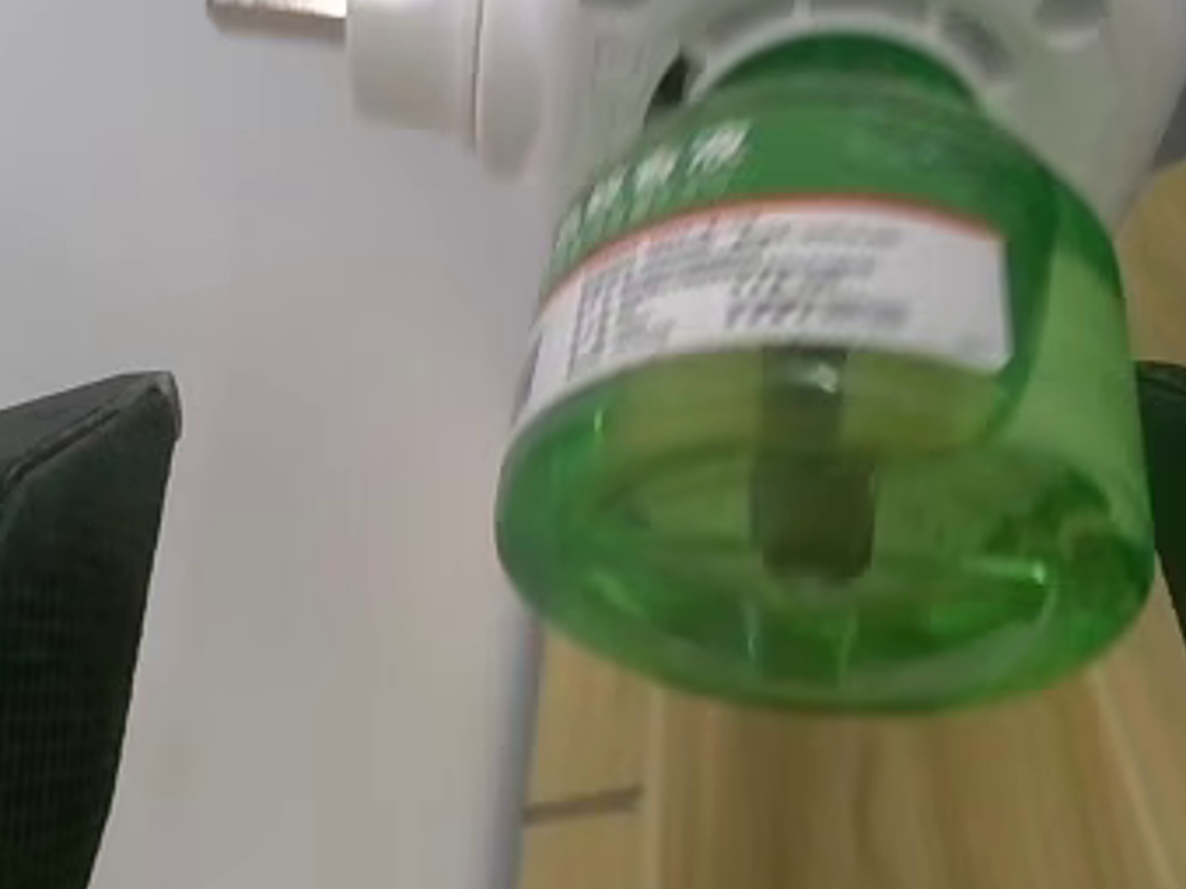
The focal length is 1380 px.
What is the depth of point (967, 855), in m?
0.380
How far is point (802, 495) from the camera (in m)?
0.085
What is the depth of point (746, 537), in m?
0.088
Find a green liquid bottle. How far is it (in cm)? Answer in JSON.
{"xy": [823, 470], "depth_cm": 8.3}
